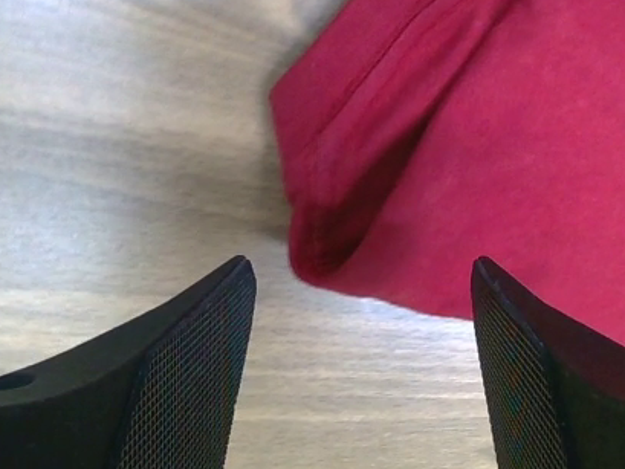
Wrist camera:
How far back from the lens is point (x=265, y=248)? About 18.4 centimetres
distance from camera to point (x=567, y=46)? About 16.9 centimetres
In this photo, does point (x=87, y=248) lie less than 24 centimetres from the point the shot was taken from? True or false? True
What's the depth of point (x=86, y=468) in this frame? About 7.2 centimetres
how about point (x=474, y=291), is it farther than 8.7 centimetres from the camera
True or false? True
